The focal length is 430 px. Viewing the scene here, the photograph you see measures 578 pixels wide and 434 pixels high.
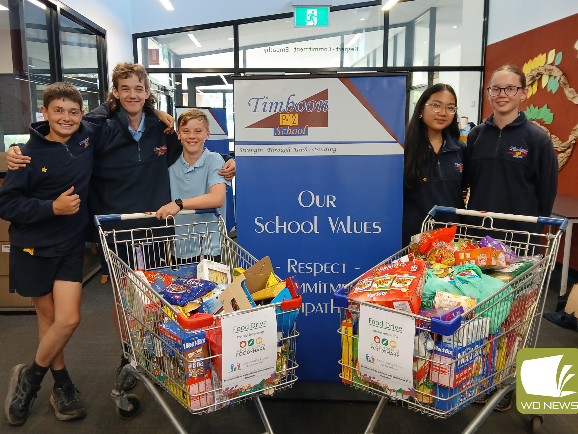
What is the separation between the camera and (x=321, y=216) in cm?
215

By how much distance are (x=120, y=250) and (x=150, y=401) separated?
33.8 inches

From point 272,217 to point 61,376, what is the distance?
4.59 feet

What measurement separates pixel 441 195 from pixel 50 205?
1.92 meters

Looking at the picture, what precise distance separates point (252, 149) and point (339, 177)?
442mm

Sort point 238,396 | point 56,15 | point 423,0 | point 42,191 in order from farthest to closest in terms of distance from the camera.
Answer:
point 423,0 > point 56,15 > point 42,191 > point 238,396

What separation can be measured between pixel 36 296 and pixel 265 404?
1.29m

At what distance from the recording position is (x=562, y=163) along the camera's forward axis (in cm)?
497

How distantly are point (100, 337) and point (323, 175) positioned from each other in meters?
2.19

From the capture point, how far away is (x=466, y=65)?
738 cm

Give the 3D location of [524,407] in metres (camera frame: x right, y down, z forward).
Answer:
(0.99, 0.80, 1.84)

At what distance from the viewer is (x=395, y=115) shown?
6.75 ft

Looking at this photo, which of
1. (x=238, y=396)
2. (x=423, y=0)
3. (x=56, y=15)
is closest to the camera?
(x=238, y=396)

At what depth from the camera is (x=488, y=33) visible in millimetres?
7138

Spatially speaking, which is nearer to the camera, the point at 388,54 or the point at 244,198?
the point at 244,198

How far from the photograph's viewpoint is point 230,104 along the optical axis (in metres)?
7.77

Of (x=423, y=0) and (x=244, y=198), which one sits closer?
(x=244, y=198)

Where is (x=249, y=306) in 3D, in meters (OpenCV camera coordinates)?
(-0.13, 0.30, 1.43)

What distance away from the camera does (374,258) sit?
2166 mm

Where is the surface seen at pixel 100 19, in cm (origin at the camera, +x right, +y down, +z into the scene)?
(-242, -253, 550)

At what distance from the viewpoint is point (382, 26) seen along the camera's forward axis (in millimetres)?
7352

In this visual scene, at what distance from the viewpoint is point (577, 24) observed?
4.61 metres
